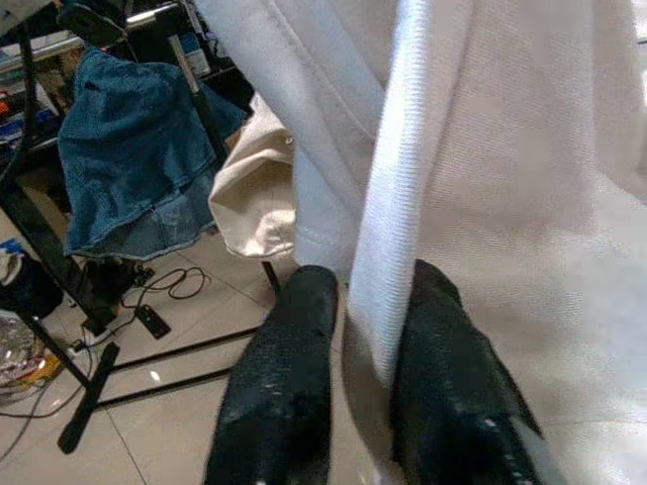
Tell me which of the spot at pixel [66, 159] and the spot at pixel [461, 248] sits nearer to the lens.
the spot at pixel [461, 248]

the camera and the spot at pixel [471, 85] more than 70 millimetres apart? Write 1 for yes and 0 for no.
1

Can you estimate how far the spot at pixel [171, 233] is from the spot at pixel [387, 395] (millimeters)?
1009 millimetres

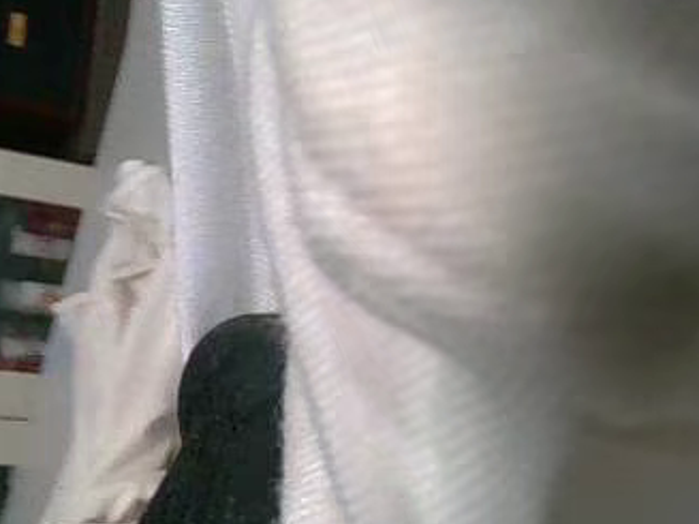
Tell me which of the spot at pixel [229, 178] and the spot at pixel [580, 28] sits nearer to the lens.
the spot at pixel [580, 28]

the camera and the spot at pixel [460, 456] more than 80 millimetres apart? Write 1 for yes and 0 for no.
0

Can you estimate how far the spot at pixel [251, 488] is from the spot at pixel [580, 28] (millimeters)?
44 millimetres

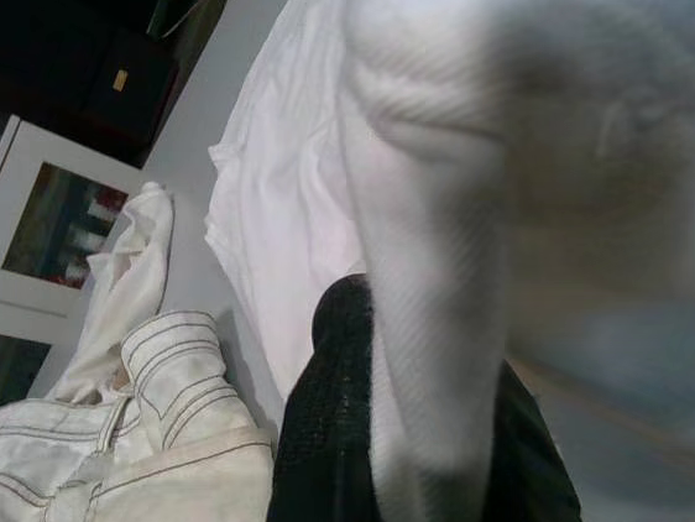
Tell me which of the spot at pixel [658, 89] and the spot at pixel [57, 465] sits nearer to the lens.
the spot at pixel [658, 89]

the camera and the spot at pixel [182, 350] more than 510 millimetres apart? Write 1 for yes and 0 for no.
0

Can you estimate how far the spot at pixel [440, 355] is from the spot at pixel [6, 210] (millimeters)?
1240 millimetres

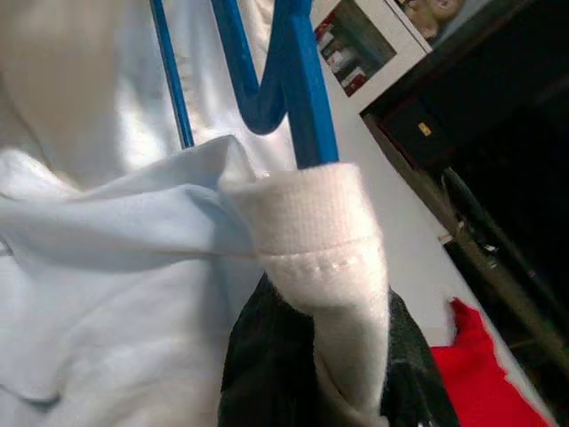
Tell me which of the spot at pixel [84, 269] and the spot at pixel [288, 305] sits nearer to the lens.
the spot at pixel [288, 305]

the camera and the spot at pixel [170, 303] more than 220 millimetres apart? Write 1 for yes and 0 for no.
0

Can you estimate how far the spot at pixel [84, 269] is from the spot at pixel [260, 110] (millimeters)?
81 millimetres

